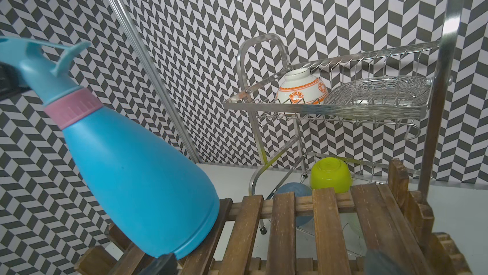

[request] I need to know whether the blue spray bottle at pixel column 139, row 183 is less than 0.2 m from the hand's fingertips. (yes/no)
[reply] yes
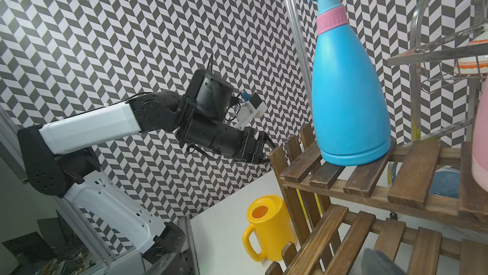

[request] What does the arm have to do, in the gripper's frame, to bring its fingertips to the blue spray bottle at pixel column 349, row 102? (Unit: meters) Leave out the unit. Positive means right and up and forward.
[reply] [0.087, 0.040, 0.126]
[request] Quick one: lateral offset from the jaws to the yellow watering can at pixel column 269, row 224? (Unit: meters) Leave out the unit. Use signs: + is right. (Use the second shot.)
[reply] 0.028
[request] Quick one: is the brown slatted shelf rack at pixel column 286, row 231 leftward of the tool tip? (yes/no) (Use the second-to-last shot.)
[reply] no
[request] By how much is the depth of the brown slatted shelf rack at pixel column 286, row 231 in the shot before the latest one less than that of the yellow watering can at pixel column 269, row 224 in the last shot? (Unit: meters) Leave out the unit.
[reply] 0.253
